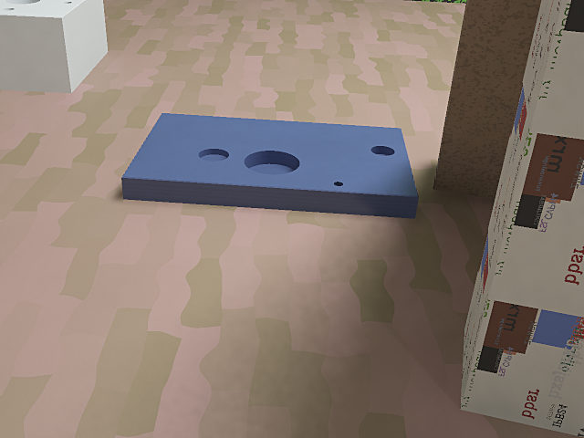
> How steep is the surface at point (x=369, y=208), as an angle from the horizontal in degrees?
90°
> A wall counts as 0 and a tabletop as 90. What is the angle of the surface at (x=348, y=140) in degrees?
90°
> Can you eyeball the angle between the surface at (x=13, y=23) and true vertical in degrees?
0°
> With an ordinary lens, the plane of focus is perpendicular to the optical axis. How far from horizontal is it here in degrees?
60°
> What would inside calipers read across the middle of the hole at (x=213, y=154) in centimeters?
1.6 cm
